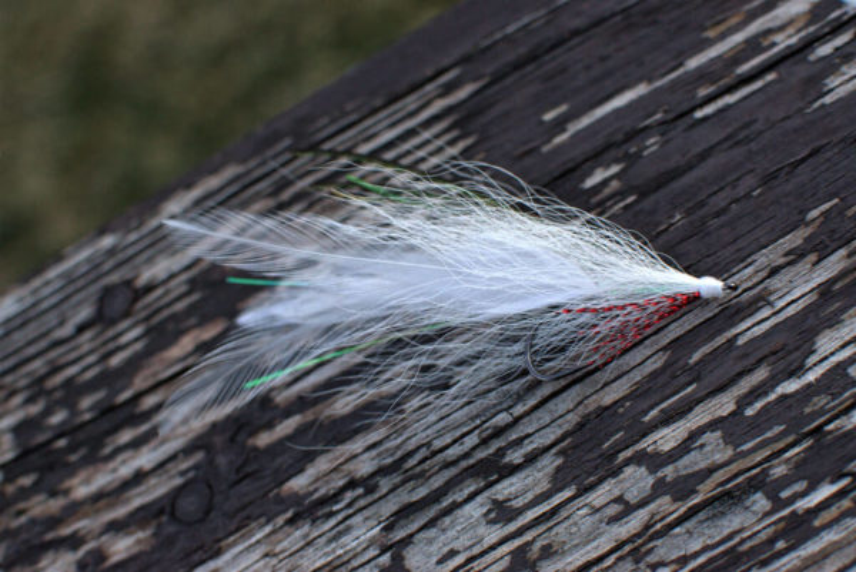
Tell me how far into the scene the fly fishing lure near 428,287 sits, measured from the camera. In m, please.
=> approx. 0.152 m
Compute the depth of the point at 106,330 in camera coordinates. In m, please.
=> approx. 0.155 m
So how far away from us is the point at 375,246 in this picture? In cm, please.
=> approx. 15.3 cm
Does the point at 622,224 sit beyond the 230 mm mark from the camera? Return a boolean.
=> false
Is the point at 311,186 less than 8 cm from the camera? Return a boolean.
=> false
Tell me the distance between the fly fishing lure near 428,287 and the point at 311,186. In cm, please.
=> approx. 2.5 cm
